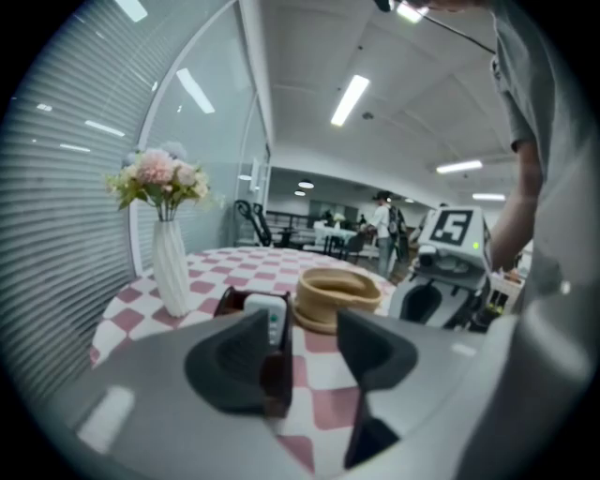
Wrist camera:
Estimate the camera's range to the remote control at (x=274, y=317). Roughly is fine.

0.16 meters

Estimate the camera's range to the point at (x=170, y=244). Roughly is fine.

0.21 meters

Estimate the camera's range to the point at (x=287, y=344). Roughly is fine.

0.15 meters

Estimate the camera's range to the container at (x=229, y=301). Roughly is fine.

0.19 meters

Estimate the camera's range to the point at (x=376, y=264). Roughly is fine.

3.54 meters

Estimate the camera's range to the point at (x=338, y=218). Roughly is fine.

3.23 meters

